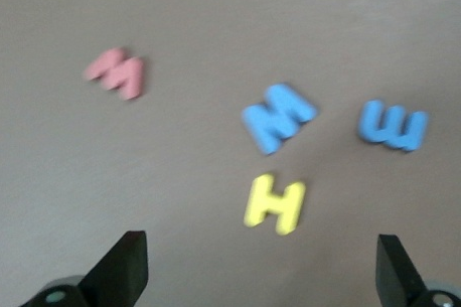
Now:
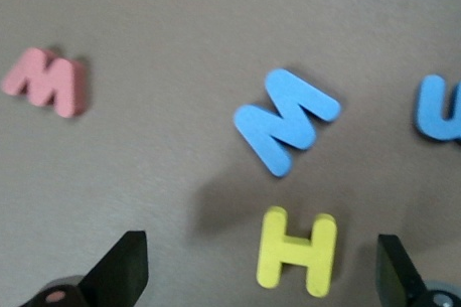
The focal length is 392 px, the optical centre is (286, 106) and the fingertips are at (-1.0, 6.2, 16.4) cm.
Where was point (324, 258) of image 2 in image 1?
[291, 209]
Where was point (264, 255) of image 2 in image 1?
[250, 205]
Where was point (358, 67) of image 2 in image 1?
[330, 89]
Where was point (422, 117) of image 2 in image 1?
[364, 126]
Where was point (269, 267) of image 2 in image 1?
[253, 213]
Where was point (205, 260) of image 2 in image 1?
[209, 206]
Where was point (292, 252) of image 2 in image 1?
[271, 204]
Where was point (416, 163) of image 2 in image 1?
[356, 155]
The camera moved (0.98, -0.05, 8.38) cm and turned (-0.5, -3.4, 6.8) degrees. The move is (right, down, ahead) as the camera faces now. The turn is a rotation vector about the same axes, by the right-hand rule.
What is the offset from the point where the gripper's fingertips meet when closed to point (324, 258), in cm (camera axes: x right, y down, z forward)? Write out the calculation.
Same point in image 1: (291, 209)
Lens distortion: small
Without the rotation = (291, 209) rotated by (0.5, 3.4, -6.8) degrees = (326, 203)
Shift in y = 203 - 258 = -55 px
Pixels from centre = 203 - 106 = 97 px
Depth = (focal length * move down - pixels from centre * move ahead) / shift = (392 * (-0.05) - 97 * 8.38) / (-55) = (-19.6 - 812.86) / (-55) = -832.46 / (-55) = 15.1 cm
Right of the camera = (x - centre x) * depth / focal length = (324 - 286) * 15.1 / 392 = 1.5 cm
Down from the camera = (y - centre y) * depth / focal length = (258 - 106) * 15.1 / 392 = 5.9 cm
Offset = (right, down, depth) - fingertips = (1.5, 5.9, 15.1) - (-1.0, 6.2, 16.4) = (2.5, -0.3, -1.3) cm
Between the fingers? maybe
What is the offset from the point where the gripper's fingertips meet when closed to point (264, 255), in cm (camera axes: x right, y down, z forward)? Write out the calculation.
Same point in image 1: (250, 205)
Lens distortion: small
Without the rotation = (250, 205) rotated by (0.5, 3.4, -6.8) degrees = (285, 203)
Shift in y = 203 - 255 = -52 px
Pixels from centre = 203 - 106 = 97 px
Depth = (focal length * move down - pixels from centre * move ahead) / shift = (392 * (-0.05) - 97 * 8.38) / (-52) = (-19.6 - 812.86) / (-52) = -832.46 / (-52) = 16.0 cm
Right of the camera = (x - centre x) * depth / focal length = (264 - 286) * 16.0 / 392 = -0.9 cm
Down from the camera = (y - centre y) * depth / focal length = (255 - 106) * 16.0 / 392 = 6.1 cm
Offset = (right, down, depth) - fingertips = (-0.9, 6.1, 16.0) - (-1.0, 6.2, 16.4) = (0.1, -0.1, -0.4) cm
Between the fingers? yes
